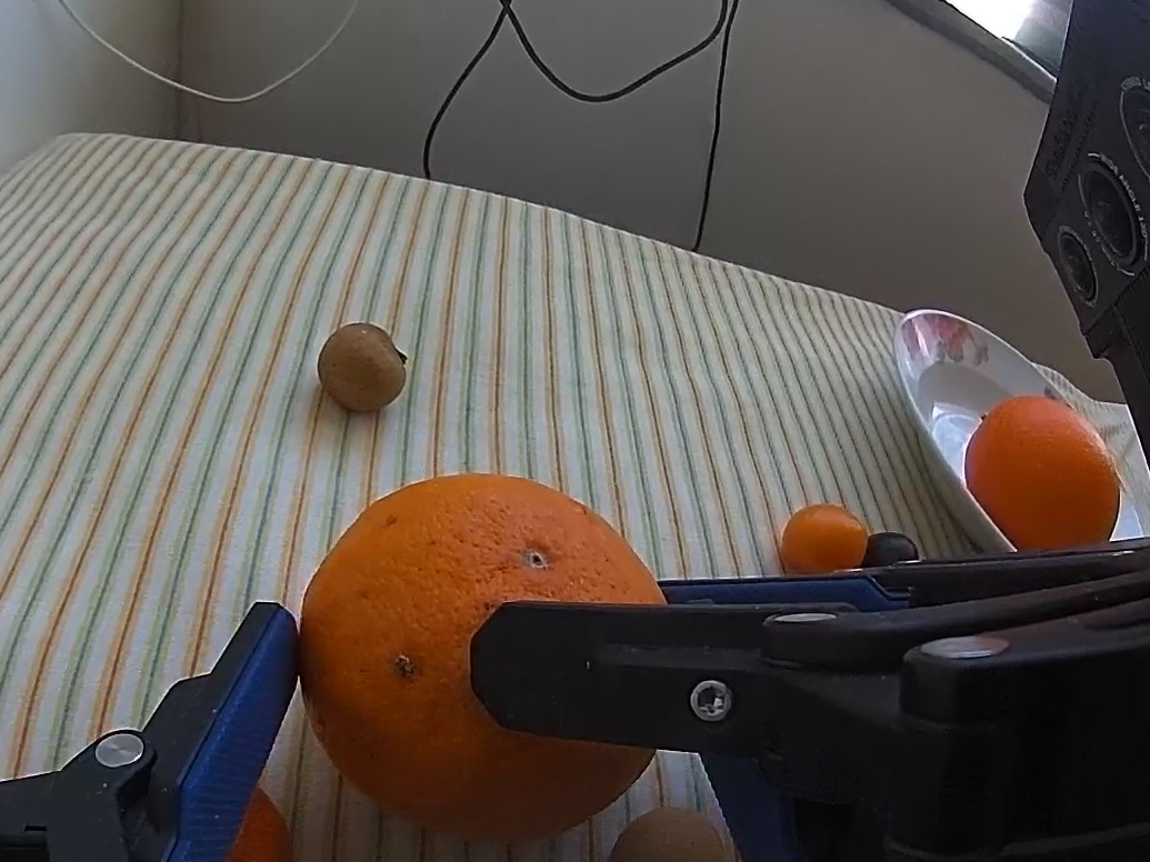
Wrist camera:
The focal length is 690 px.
From the camera's viewpoint, the farther of the brown round fruit near x=359, y=360 and the plate is the plate.
The camera depth at the big orange near x=396, y=605 is 10 centimetres.
